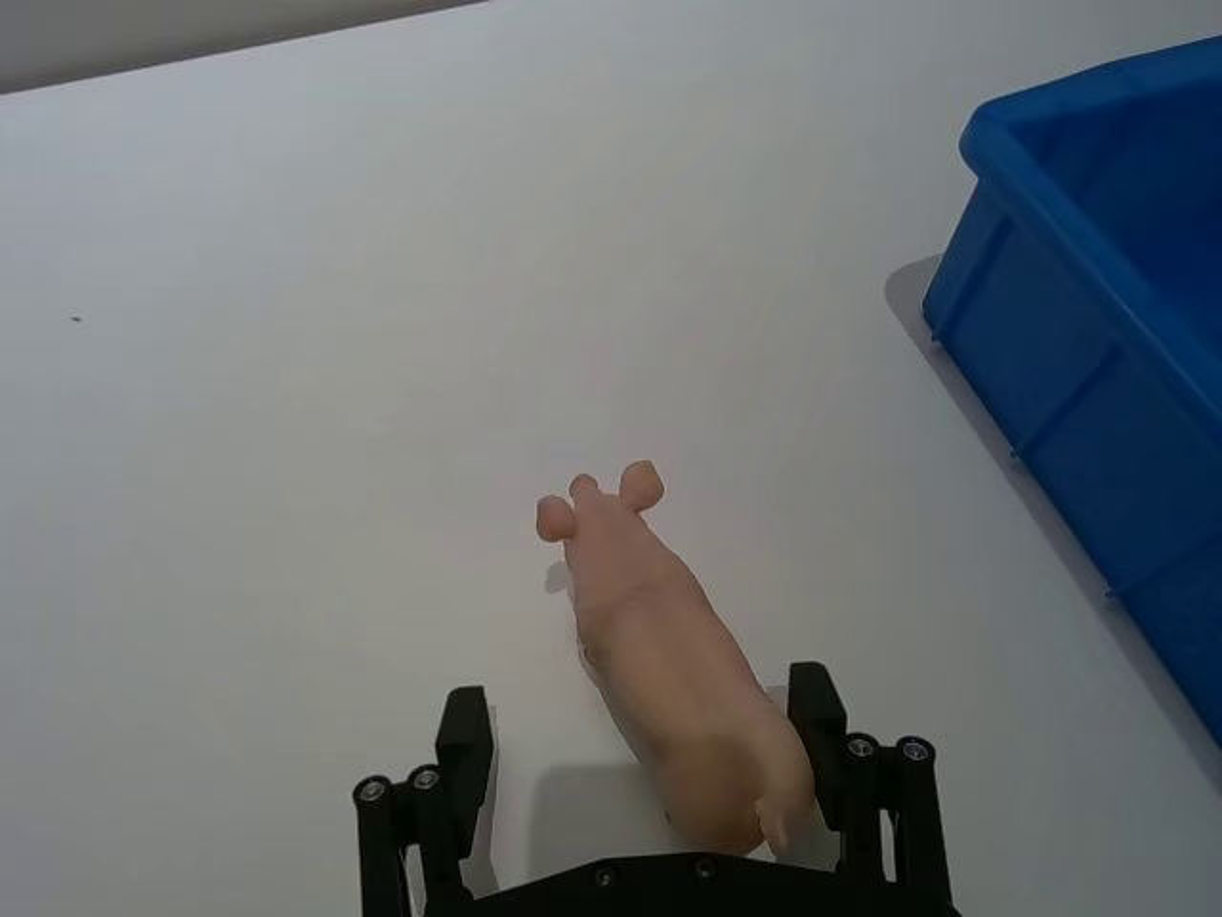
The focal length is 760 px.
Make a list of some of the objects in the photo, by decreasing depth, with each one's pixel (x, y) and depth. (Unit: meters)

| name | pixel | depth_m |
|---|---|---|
| blue plastic bin | [1077, 291] | 0.169 |
| pink pig toy | [732, 772] | 0.140 |

